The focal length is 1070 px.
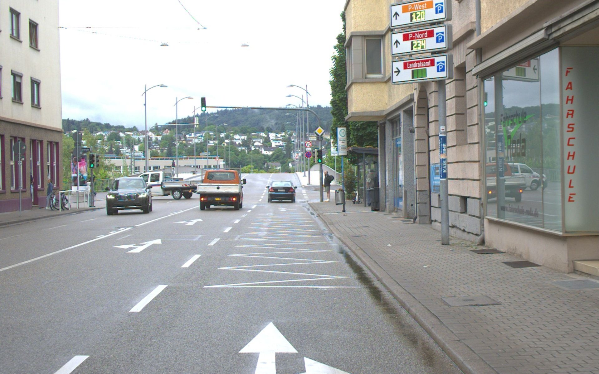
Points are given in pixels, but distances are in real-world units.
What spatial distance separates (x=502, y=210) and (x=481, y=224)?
7.42 ft

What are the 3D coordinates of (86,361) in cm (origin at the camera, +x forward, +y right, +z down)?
(941, -186, 156)

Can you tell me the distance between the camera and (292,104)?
63780 mm

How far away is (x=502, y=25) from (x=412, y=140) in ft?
48.2

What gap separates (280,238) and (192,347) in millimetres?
17224

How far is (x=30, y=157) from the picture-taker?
45783 millimetres

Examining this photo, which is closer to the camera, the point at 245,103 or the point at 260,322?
the point at 260,322

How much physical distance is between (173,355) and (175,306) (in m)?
3.59

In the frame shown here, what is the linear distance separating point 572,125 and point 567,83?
55cm

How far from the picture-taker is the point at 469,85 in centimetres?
2318

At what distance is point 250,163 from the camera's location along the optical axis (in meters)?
52.0

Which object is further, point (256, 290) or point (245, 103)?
point (245, 103)

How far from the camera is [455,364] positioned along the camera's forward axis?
9.05 metres

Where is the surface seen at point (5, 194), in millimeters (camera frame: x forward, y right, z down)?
(48864, -13340, 512)

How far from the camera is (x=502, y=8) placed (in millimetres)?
19238

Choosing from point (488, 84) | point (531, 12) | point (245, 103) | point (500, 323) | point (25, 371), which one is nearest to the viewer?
point (25, 371)

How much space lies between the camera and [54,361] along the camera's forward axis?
9.34 meters

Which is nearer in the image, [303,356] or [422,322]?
[303,356]

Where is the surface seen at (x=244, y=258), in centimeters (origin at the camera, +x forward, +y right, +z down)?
(2050, -102, 144)

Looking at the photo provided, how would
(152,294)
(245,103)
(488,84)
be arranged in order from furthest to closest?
(245,103) > (488,84) > (152,294)

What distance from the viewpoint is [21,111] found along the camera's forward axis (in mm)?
51921

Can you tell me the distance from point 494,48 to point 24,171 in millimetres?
37284

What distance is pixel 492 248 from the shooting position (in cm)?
2048
